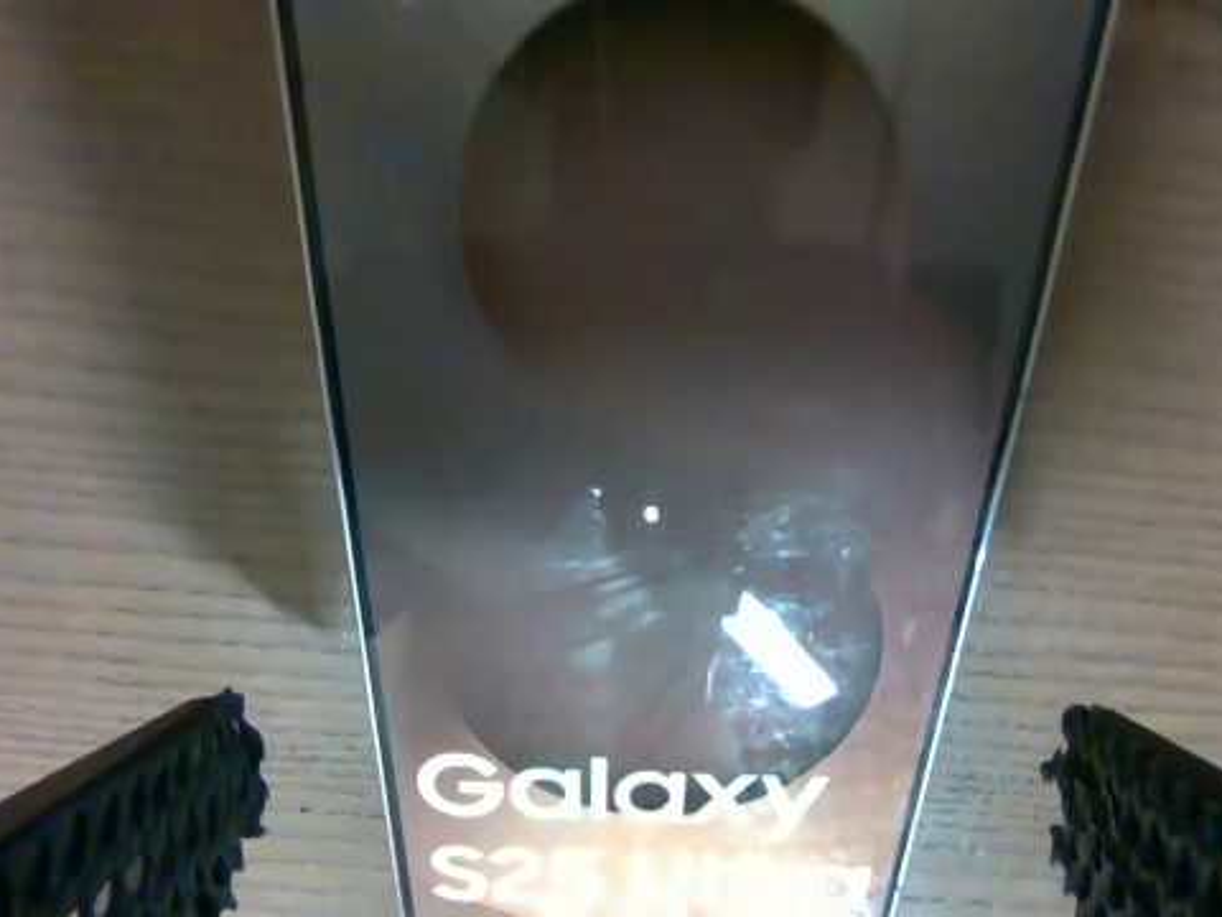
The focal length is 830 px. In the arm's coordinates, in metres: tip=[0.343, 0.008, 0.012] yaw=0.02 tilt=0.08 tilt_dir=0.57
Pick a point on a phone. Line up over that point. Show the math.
Phone: pixel (681, 215)
Where the gripper would land: (659, 674)
Gap right in the image ≈ 0.002 m
Gap up in the image ≈ 0.058 m
Image right, in the arm's axes = (cos(yaw), sin(yaw)) = (cos(0.02), sin(0.02)) = (1.000, 0.020)
Image up, in the arm's axes = (-sin(yaw), cos(yaw)) = (-0.020, 1.000)
Move = gap right × image right + gap up × image up = 0.002 × (1.000, 0.020) + 0.058 × (-0.020, 1.000) = (0.001, 0.058) m
New position = tip + move = (0.343, 0.008) + (0.001, 0.058) = (0.344, 0.066) m
Length of the move = √(0.001² + 0.058²) = 0.058 m
Lined up to begin with (within 0.02 m)? 0.058 ≥ 0.02, so no
